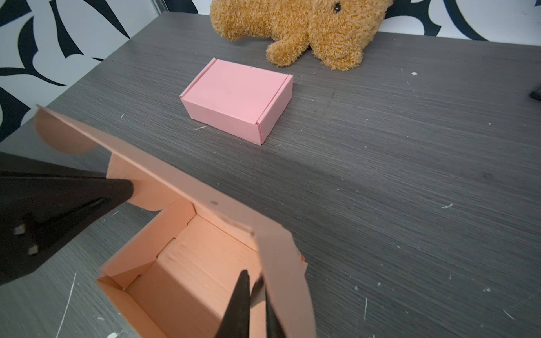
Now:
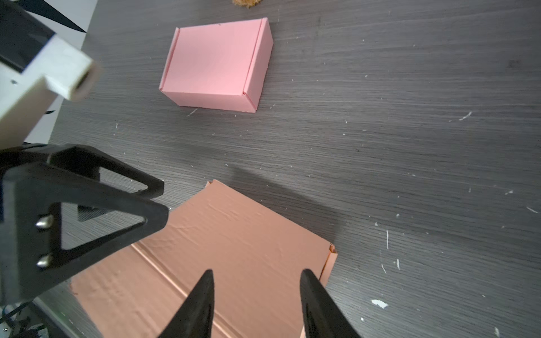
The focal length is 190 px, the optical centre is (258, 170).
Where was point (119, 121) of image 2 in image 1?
[126, 113]
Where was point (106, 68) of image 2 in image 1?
[135, 69]
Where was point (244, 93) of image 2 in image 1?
[257, 123]
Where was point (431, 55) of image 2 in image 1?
[421, 148]
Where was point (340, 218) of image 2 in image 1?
[320, 271]
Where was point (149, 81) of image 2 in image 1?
[170, 90]
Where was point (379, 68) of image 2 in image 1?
[377, 144]
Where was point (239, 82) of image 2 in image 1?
[255, 114]
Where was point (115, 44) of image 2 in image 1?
[152, 54]
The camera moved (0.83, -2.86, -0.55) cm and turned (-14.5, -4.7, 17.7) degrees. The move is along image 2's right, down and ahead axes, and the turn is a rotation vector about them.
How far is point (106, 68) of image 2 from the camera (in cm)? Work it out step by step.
Same point in image 1: (135, 69)
Lens distortion: small, but non-square pixels can throw off triangulation
Depth ~ 43.6 cm
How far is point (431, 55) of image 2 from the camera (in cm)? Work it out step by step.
Same point in image 1: (421, 148)
Lens distortion: small, but non-square pixels can throw off triangulation
Depth ~ 20.6 cm
